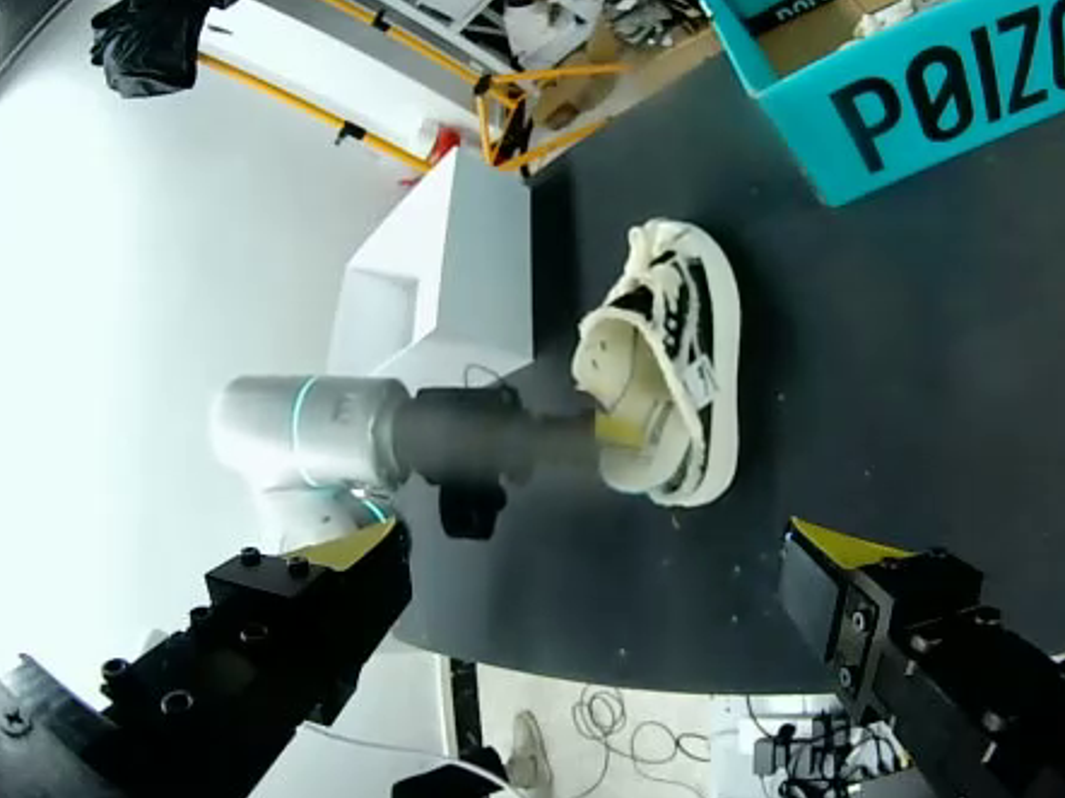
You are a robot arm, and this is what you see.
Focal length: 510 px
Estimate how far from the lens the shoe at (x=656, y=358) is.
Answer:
38.6 centimetres
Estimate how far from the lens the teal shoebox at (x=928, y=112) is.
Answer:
28.6 centimetres
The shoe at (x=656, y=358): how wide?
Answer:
13.1 centimetres
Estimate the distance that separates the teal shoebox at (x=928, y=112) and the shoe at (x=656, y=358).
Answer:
28.7 centimetres
